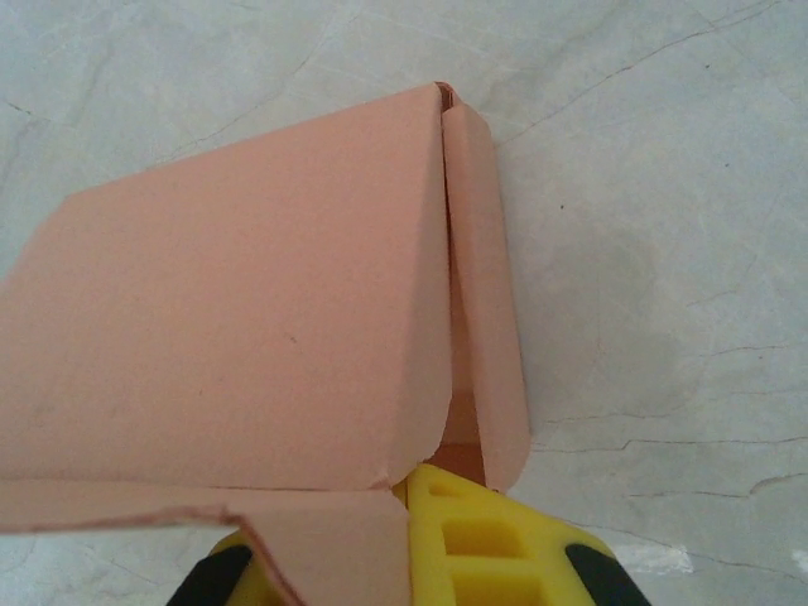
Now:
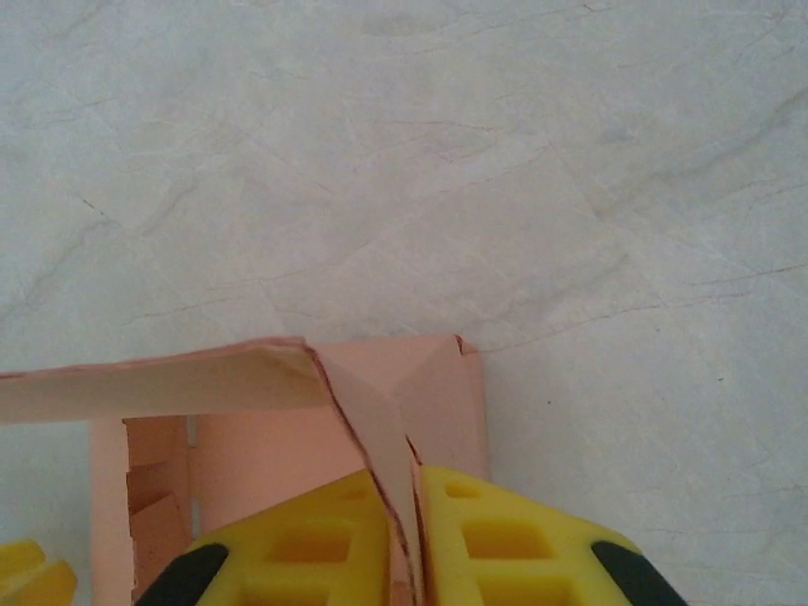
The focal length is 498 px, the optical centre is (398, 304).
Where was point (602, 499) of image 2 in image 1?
[653, 321]
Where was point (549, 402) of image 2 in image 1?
[563, 205]
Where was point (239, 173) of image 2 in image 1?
[152, 20]
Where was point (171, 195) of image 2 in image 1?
[90, 70]
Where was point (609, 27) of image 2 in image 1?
out of view
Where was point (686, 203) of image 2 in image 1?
out of view
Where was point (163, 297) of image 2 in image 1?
hidden
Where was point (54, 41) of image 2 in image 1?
out of view
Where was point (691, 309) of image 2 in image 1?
[757, 20]
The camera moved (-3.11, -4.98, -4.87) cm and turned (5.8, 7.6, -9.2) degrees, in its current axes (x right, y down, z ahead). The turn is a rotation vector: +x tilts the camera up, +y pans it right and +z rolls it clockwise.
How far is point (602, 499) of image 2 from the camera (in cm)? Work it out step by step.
Match in image 1: (653, 321)
Lens distortion: small
Without the rotation = (653, 321) rotated by (-5.8, -7.6, 9.2) degrees = (568, 403)
Parallax in y = 403 - 499 = -96 px
Pixels from centre = 403 - 304 = 99 px
Depth = (focal length * move down - pixels from centre * move ahead) / parallax = (498 * (-4.98) - 99 * (-4.87)) / (-96) = (-2480.04 - (-482.13)) / (-96) = -1997.91 / (-96) = 20.8 cm
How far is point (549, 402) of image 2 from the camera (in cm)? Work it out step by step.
Match in image 1: (563, 205)
Lens distortion: small
Without the rotation = (563, 205) rotated by (-5.8, -7.6, 9.2) degrees = (500, 280)
Parallax in y = 280 - 402 = -122 px
Pixels from centre = 280 - 304 = -24 px
Depth = (focal length * move down - pixels from centre * move ahead) / parallax = (498 * (-4.98) - (-24) * (-4.87)) / (-122) = (-2480.04 - 116.88) / (-122) = -2596.92 / (-122) = 21.3 cm
